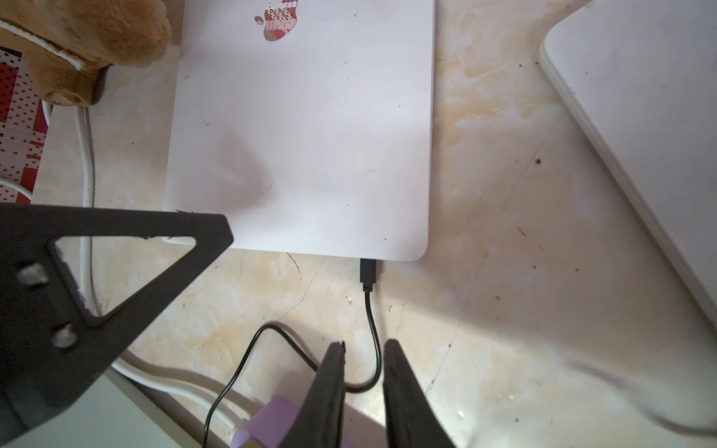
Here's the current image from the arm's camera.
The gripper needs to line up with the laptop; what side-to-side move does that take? Left 3.3 centimetres.
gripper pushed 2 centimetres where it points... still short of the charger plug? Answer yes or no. Yes.
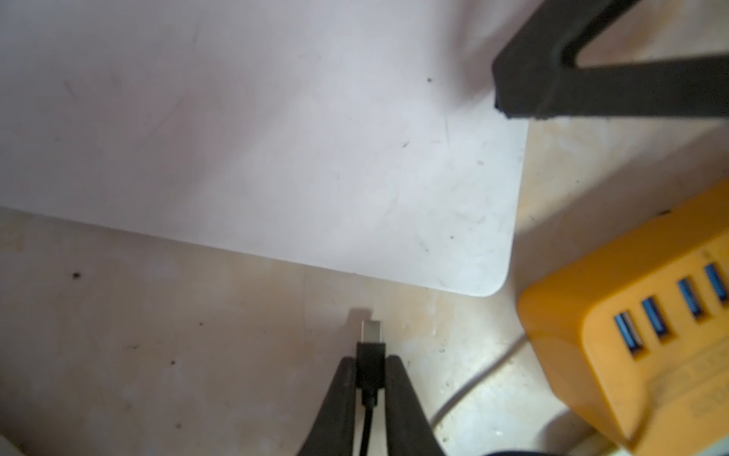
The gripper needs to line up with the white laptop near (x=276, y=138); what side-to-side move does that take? Left 3.2 centimetres.
